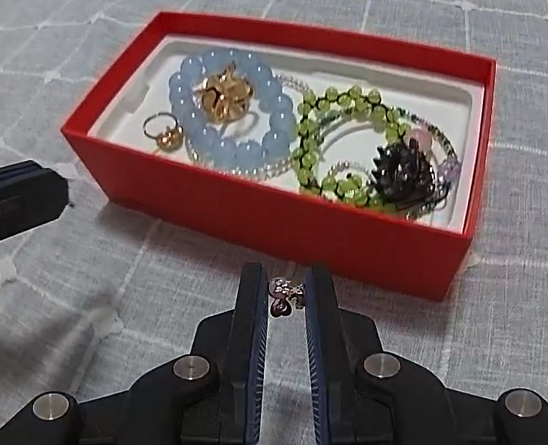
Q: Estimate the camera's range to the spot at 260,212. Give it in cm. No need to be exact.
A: 18 cm from the camera.
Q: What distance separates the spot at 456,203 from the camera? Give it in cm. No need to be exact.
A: Close to 17 cm.
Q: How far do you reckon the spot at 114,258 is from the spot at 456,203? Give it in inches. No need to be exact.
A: Straight line: 6 in.
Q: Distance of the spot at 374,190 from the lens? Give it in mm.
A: Roughly 179 mm.
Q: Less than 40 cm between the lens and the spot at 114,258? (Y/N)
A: Y.
